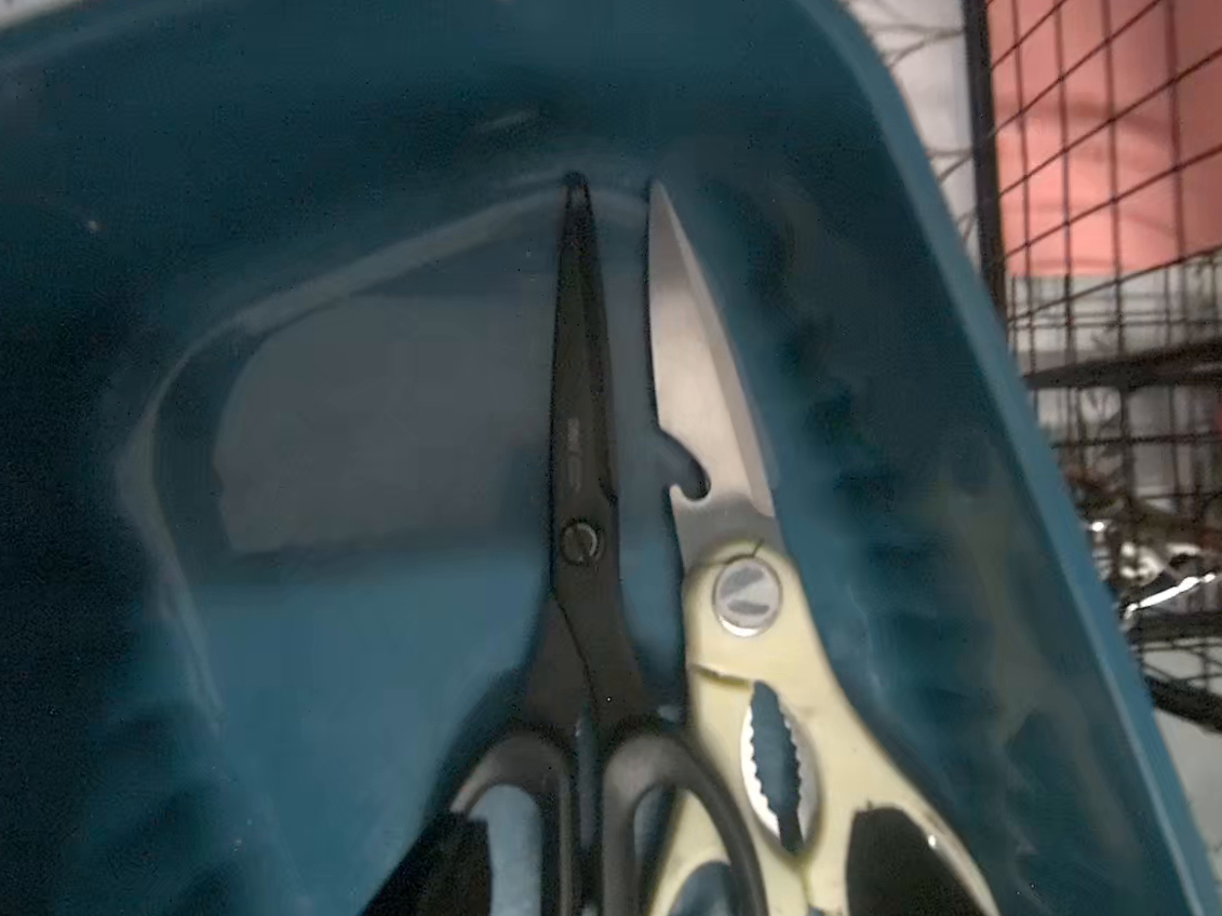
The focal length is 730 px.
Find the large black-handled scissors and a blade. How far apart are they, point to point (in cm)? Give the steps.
Large black-handled scissors: pixel (585, 677), depth: about 15.1 cm
Blade: pixel (707, 417), depth: about 15.9 cm
Difference across the image: about 5.7 cm
Depth difference = 15.9 - 15.1 = 0.8 cm
Total distance = sqrt(difference across the image^2 + depth difference^2) = sqrt(5.7^2 + 0.8^2) = 5.8 cm
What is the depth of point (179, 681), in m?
0.144
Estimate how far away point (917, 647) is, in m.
0.157
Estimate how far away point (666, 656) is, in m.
0.159
